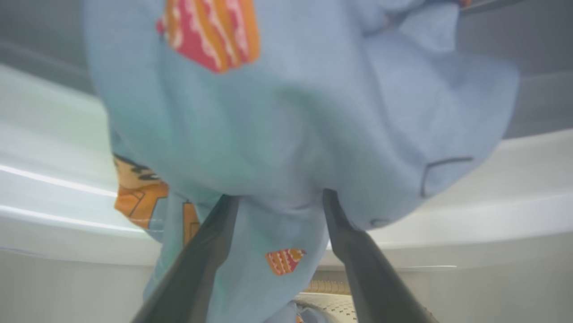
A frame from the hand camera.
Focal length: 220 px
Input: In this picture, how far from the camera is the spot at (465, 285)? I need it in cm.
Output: 35.3
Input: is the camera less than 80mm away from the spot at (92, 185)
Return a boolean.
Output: False
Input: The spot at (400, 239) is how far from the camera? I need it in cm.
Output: 15.0
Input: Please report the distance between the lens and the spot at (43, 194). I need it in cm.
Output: 11.0
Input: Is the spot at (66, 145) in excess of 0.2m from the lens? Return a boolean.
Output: False
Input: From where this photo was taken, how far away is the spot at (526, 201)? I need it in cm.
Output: 11.5
